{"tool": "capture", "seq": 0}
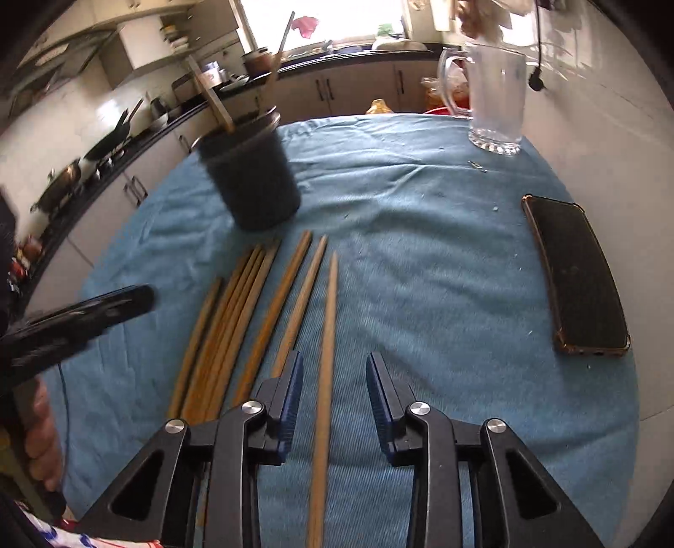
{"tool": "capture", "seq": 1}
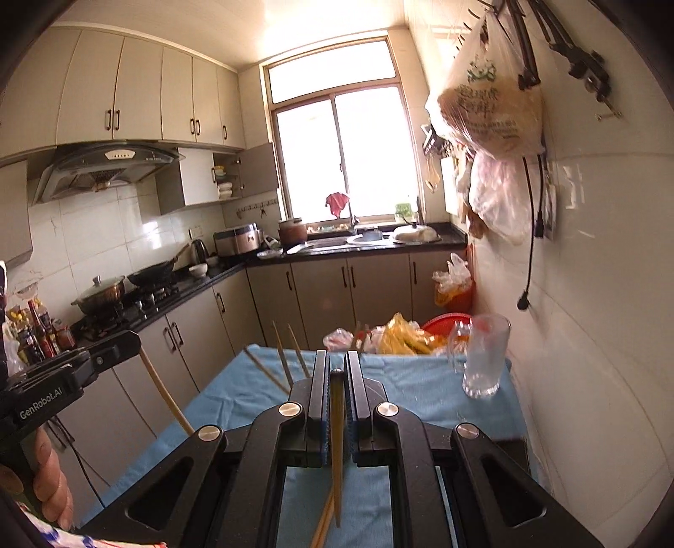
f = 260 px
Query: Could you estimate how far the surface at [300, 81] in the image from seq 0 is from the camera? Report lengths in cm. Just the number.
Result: 103.0
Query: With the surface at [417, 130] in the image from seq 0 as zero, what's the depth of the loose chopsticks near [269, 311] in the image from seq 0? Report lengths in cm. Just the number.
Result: -14.0
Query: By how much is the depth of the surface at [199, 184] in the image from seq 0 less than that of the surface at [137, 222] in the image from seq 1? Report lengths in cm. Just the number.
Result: 100.6
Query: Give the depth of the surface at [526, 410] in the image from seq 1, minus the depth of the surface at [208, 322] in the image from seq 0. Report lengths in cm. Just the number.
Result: 31.8
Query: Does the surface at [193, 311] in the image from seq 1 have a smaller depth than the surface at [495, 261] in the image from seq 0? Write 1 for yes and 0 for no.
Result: 0
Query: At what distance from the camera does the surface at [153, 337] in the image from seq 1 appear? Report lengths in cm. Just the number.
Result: 100.2
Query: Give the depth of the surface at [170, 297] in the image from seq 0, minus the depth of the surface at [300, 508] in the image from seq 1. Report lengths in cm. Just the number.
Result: -6.1
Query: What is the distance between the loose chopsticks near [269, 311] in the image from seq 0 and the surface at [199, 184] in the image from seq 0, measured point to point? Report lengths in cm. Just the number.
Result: 32.0
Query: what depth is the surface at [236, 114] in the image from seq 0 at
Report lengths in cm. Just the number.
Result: 123.5
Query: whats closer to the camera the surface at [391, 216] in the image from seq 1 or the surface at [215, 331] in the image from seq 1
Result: surface at [215, 331] in the image from seq 1
